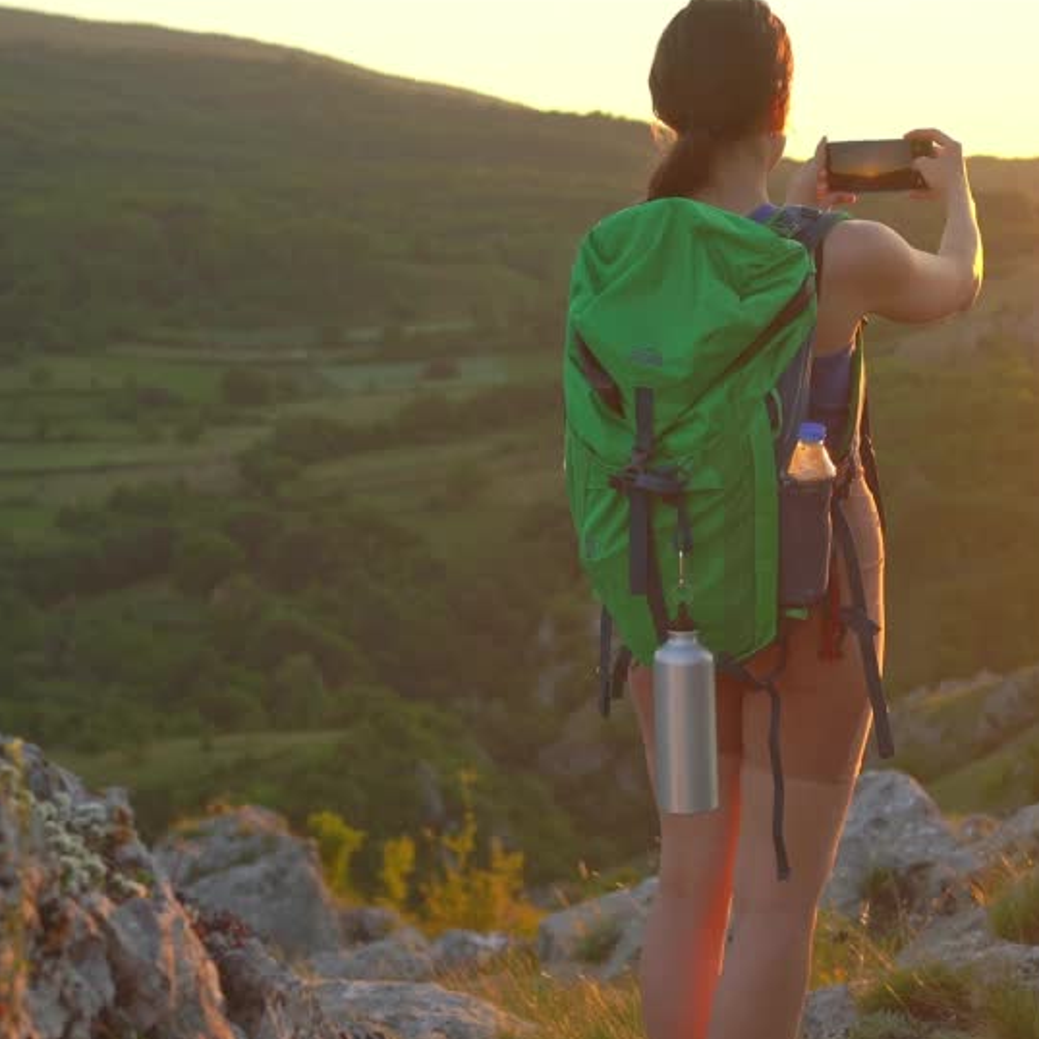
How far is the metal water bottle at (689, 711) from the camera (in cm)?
278.9
